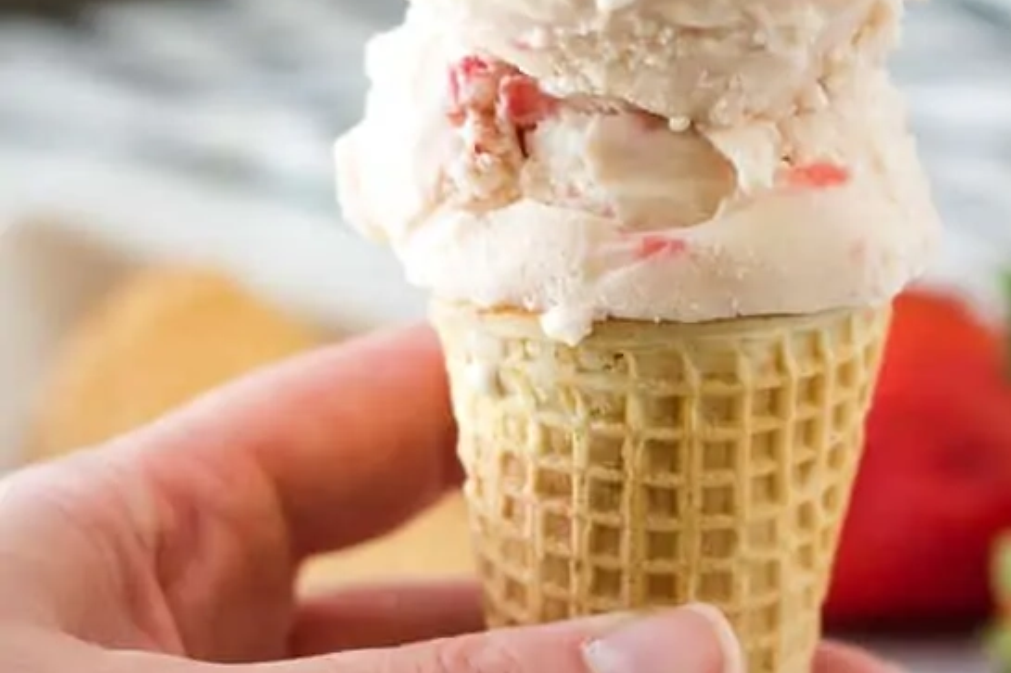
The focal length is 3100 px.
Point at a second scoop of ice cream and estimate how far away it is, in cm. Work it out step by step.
Pixel: (627, 195)
Edge pixels: (338, 167), (935, 228)
Apparent size = √((935 - 338)² + (228 - 167)²) = 600 px
True size ≈ 7.0 cm
Distance = focal length × true size / apparent size = 3100 × 7.0 / 600 = 36.2 cm
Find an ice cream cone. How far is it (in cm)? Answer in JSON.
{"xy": [661, 531], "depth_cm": 38.1}
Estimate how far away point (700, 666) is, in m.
0.37
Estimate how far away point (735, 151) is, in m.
0.36
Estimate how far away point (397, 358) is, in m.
0.46
